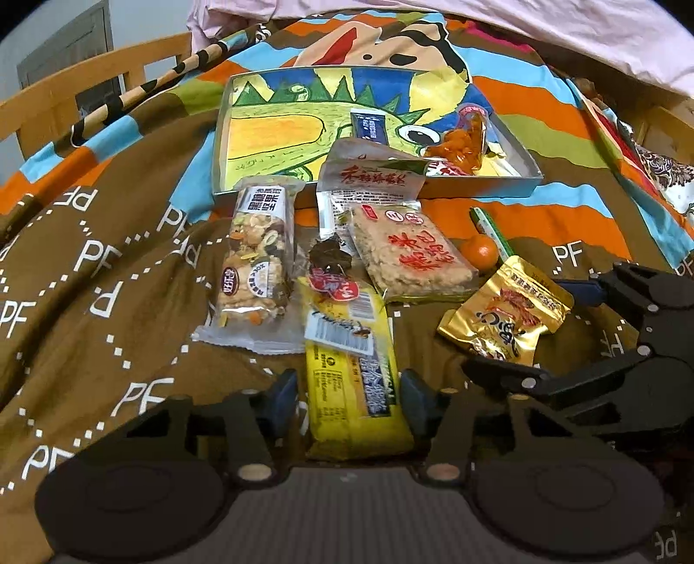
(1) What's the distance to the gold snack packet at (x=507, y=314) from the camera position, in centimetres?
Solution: About 19 cm.
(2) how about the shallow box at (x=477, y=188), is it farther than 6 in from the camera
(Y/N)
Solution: Y
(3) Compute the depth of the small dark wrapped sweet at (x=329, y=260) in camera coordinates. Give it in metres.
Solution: The depth is 0.21 m.
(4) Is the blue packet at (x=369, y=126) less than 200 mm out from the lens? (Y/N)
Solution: N
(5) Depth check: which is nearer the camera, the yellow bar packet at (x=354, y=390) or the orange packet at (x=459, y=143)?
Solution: That would be the yellow bar packet.
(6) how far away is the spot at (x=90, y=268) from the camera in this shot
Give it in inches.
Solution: 6 in, roughly.
